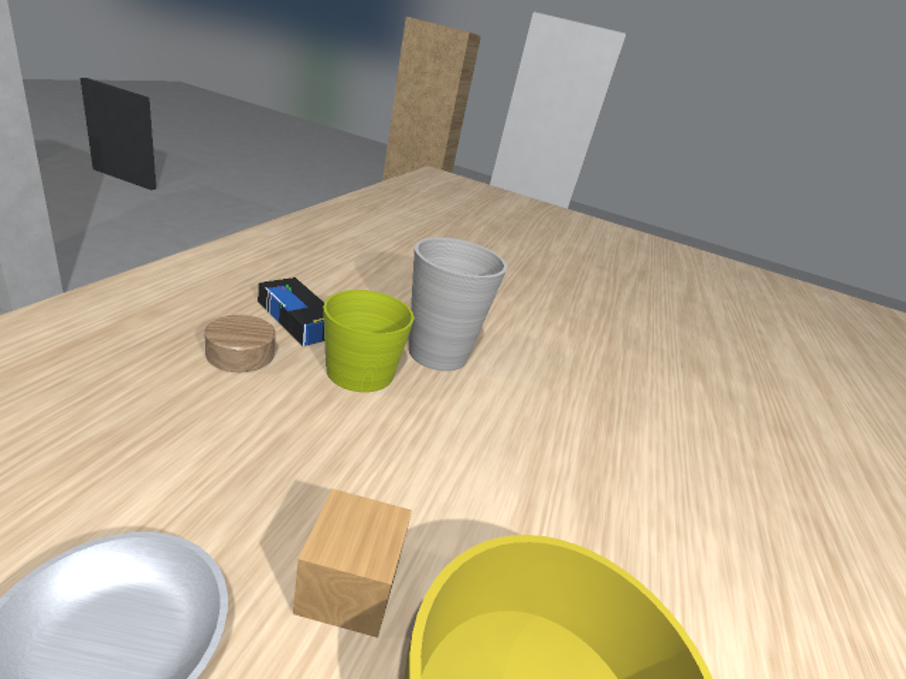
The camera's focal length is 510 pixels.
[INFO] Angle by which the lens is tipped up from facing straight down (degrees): 60 deg
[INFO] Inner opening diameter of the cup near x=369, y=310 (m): 0.062 metres
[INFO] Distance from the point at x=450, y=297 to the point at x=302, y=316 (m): 0.126 metres
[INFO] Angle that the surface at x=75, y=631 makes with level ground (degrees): 0 deg
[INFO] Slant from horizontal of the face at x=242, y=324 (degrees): 0 deg
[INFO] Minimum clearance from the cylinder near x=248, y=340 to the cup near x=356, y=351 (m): 0.037 metres
